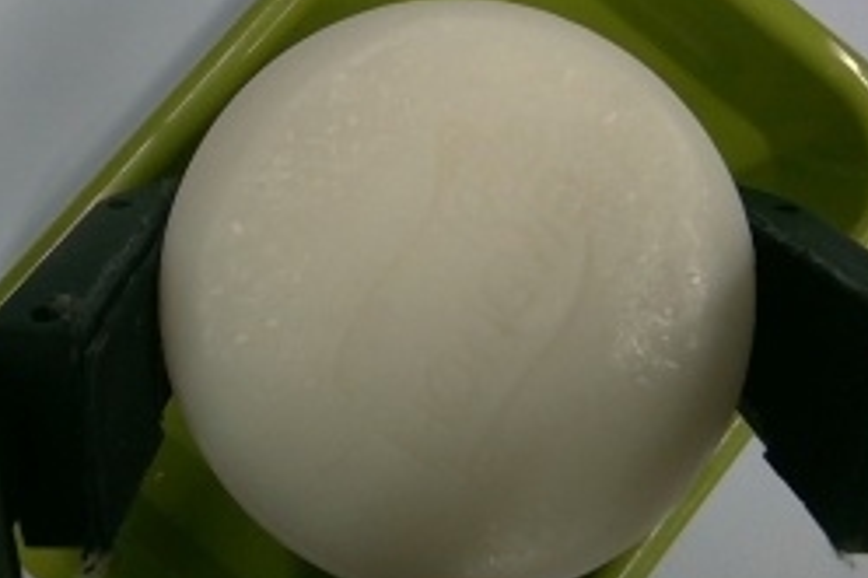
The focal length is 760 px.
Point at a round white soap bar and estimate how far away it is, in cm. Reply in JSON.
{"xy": [460, 271], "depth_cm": 7.5}
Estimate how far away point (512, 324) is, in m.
0.074
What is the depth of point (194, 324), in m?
0.077
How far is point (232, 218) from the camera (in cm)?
7.7
